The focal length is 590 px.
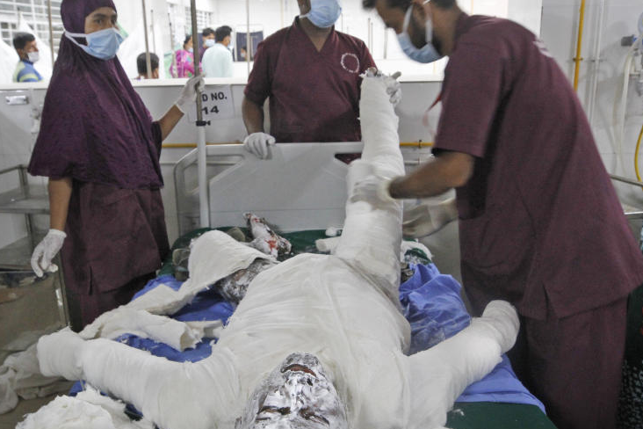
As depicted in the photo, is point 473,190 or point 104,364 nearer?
point 104,364

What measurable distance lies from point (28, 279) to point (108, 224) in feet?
3.90

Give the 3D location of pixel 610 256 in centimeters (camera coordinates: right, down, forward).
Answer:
(74, 11, 154)

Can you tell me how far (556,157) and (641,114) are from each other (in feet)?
6.63

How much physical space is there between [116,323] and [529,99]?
1.35m

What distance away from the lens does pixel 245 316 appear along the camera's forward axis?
1.54 meters

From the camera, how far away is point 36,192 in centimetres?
345

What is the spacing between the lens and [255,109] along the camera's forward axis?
2.92 meters

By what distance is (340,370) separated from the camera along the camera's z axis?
4.34ft

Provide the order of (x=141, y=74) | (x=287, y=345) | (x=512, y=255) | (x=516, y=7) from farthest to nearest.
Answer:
(x=141, y=74), (x=516, y=7), (x=512, y=255), (x=287, y=345)

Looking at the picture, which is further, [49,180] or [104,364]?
[49,180]

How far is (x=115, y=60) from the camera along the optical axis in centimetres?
237

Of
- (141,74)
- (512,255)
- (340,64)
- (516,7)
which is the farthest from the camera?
(141,74)

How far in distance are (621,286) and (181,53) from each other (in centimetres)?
550

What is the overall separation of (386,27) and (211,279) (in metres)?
0.97

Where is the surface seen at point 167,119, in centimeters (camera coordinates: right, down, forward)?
(-69, -43, 264)

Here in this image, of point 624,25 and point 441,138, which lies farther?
point 624,25

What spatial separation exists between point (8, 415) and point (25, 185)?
1.39 m

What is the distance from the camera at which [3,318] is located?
3.11 m

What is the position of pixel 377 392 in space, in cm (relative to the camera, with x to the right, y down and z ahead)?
(12, 39, 130)

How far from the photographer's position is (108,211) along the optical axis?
2.23m

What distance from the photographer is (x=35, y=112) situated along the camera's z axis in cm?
331

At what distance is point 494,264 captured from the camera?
1703mm
